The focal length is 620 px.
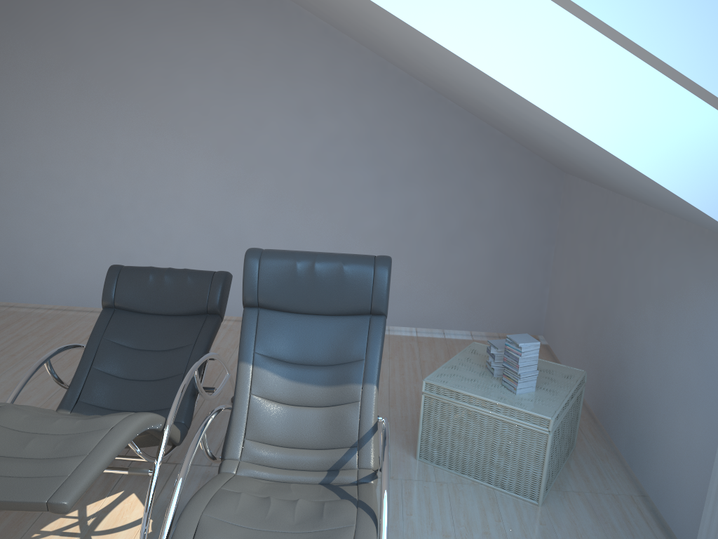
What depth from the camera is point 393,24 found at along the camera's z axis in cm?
256

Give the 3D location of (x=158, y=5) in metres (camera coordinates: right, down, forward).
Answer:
(-1.62, -2.13, 5.02)

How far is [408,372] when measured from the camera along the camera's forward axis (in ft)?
15.7

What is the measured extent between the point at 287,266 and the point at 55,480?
54.0 inches

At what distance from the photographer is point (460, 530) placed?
3.04 meters

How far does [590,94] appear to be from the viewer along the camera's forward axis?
231cm

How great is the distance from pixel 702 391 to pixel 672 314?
18.2 inches

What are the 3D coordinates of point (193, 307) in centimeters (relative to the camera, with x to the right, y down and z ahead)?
(-99, 22, 370)

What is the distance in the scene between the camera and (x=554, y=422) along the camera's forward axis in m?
3.20

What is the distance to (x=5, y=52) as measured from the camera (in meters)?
5.17

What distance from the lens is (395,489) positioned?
3.34 m

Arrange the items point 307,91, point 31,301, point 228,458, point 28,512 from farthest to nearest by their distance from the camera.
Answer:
point 31,301, point 307,91, point 28,512, point 228,458

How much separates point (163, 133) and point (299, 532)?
3989 mm

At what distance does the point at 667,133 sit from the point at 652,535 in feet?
6.53

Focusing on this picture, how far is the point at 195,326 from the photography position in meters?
3.63

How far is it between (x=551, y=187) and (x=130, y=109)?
3.62 meters

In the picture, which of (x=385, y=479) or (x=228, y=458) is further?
(x=228, y=458)

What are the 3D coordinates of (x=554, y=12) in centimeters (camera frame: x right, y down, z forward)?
(71, -92, 224)

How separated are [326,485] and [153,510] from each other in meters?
0.98

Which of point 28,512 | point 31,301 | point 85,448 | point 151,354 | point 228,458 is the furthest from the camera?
point 31,301

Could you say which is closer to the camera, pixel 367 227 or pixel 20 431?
pixel 20 431

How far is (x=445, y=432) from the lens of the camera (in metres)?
3.50

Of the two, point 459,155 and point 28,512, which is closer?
point 28,512
